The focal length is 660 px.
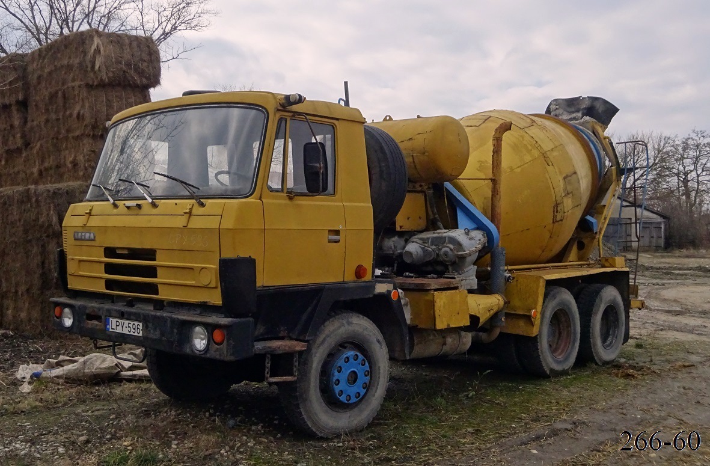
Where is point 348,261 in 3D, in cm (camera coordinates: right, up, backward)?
(-5, -23, -538)

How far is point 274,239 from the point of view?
4738 mm

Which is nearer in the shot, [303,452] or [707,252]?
[303,452]

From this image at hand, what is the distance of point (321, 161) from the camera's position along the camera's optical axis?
4.89m

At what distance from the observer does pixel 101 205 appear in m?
5.28

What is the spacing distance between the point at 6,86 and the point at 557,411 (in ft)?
30.7

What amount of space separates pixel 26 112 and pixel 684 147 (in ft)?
160

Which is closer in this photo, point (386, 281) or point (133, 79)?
point (386, 281)

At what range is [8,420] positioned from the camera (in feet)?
18.5

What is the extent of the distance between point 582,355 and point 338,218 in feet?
16.0

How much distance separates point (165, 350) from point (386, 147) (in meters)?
2.67

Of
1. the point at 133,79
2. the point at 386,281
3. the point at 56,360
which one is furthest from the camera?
the point at 133,79

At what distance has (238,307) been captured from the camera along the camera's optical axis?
4.41 metres

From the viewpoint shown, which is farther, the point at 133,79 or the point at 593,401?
the point at 133,79

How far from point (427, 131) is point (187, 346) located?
11.0 ft

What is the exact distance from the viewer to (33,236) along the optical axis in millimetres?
9055

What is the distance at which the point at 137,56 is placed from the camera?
388 inches

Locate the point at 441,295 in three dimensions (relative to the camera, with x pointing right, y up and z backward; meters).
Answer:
(0.80, -0.58, -6.07)

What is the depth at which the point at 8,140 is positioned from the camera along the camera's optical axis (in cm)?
1055

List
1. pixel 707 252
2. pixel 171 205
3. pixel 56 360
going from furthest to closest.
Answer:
pixel 707 252 → pixel 56 360 → pixel 171 205

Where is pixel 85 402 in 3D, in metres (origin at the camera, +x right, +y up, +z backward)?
(-2.56, -1.61, -6.23)

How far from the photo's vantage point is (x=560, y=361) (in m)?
7.95

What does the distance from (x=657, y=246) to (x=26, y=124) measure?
118 feet
